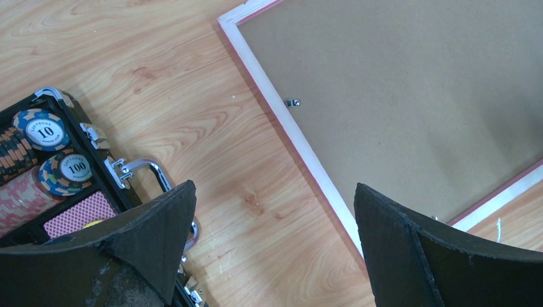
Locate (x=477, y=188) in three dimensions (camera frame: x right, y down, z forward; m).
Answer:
(0.236, 0.039, 0.322)

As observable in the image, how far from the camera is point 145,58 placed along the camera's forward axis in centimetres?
29.6

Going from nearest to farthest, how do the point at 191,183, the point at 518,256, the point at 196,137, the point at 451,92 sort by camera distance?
the point at 518,256, the point at 191,183, the point at 196,137, the point at 451,92

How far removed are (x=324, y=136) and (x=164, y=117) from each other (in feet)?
0.574

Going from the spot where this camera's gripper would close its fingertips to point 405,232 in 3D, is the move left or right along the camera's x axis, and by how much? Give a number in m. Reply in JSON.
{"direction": "right", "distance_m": 0.044}

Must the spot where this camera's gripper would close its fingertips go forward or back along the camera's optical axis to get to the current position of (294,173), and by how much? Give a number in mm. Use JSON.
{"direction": "forward", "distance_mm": 157}

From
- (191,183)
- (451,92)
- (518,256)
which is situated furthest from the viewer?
(451,92)

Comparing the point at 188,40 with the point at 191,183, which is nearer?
the point at 191,183

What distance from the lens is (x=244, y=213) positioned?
0.988 ft

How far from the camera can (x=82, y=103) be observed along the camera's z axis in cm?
29.0

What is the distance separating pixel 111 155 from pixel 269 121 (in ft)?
0.545

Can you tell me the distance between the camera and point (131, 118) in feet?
0.964

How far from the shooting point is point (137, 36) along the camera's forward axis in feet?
0.972

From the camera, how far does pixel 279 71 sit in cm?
30.6

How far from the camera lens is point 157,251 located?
0.329ft

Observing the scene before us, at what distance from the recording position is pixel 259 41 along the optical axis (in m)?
0.305

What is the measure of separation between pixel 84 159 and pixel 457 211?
0.407m

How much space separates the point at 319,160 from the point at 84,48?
28.0 cm

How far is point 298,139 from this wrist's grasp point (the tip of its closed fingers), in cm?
15.9

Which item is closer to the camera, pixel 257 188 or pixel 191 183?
pixel 191 183

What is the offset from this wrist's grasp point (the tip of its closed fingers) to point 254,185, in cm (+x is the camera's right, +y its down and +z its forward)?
(-2.3, 1.5, 15.3)

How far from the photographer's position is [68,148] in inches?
10.46

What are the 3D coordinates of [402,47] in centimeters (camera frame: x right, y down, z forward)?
(14.5, -12.6, 31.6)

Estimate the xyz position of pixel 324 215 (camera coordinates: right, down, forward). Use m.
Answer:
(0.053, 0.066, 0.308)

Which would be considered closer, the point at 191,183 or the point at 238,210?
the point at 191,183

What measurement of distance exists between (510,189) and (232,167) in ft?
1.043

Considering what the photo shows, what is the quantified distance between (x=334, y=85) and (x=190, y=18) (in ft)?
0.575
